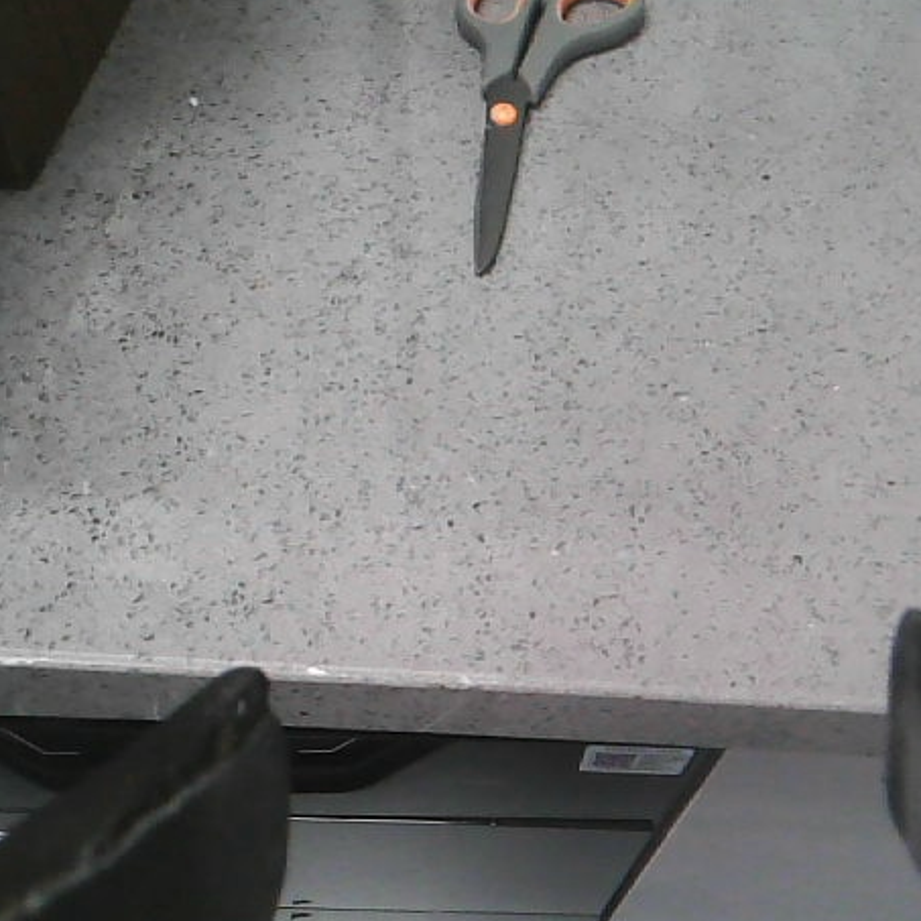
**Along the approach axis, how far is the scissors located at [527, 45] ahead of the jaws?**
35.7 centimetres

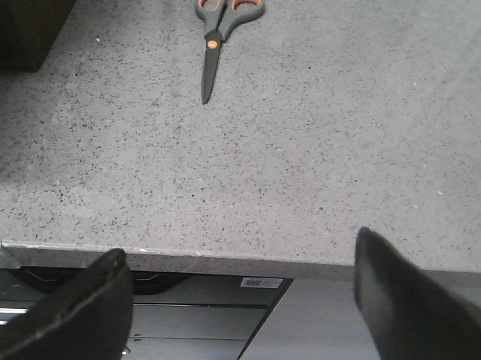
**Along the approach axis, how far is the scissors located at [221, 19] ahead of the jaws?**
35.7 centimetres

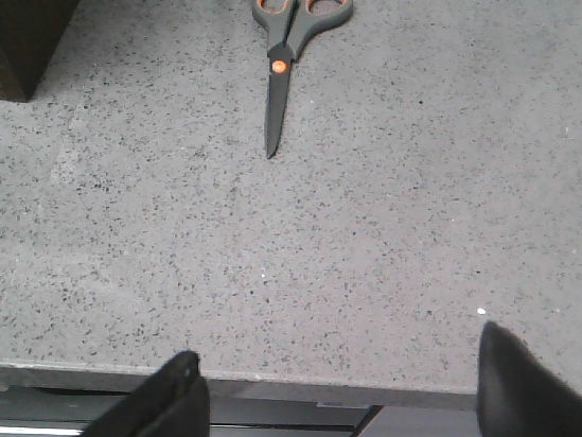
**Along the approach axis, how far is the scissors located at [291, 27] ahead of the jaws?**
34.5 centimetres

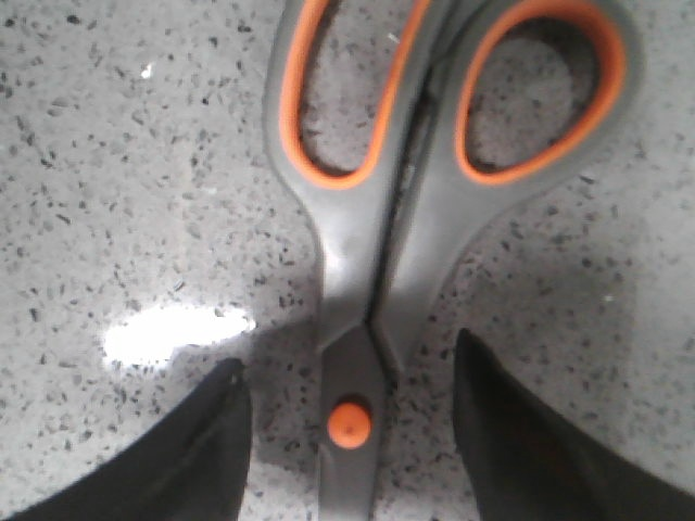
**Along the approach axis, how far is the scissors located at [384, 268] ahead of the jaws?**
1.6 centimetres

